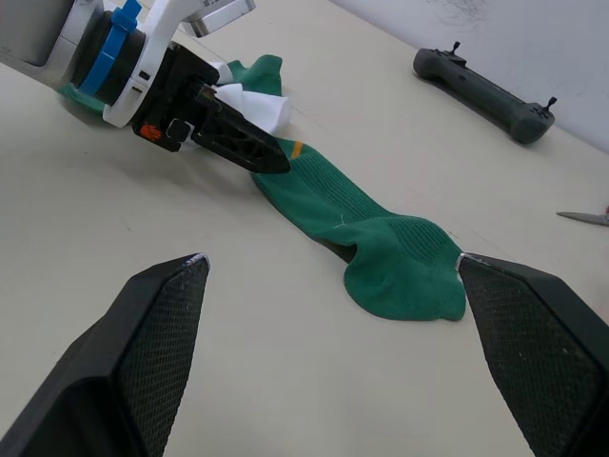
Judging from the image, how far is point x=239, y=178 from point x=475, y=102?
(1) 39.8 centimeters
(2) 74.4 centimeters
(1) 39.8 centimeters
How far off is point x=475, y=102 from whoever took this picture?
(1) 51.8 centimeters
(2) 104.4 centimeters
(1) 51.8 centimeters
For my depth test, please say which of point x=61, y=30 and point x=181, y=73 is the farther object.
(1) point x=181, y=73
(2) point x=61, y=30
(1) point x=181, y=73
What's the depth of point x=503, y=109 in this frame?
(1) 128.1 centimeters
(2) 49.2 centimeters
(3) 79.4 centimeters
(2) 49.2 centimeters
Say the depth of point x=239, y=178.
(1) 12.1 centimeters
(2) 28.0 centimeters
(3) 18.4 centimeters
(2) 28.0 centimeters
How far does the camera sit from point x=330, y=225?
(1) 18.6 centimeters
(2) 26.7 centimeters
(2) 26.7 centimeters
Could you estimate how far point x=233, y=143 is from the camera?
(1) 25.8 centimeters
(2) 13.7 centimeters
(1) 25.8 centimeters
